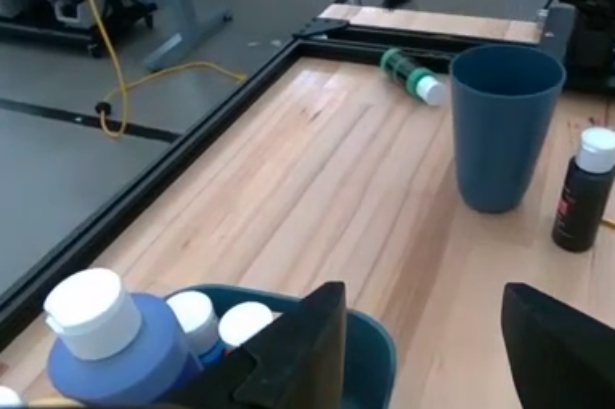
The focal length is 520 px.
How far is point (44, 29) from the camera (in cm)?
267.0
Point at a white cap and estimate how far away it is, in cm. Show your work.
Location: (92, 310)
Opposite edges: (70, 278), (114, 353)
Span in pixels = sqrt((114 - 70)^2 + (353 - 278)^2) = 87 px
Real span: about 3.2 cm
Distance = focal length * real span / span in pixels = 520 * 3.2 / 87 = 19.1 cm
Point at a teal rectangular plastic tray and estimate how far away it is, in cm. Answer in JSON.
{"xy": [370, 352], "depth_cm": 28.3}
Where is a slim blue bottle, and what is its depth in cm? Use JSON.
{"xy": [121, 360], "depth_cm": 19.3}
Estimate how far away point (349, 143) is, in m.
0.540
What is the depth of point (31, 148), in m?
2.098
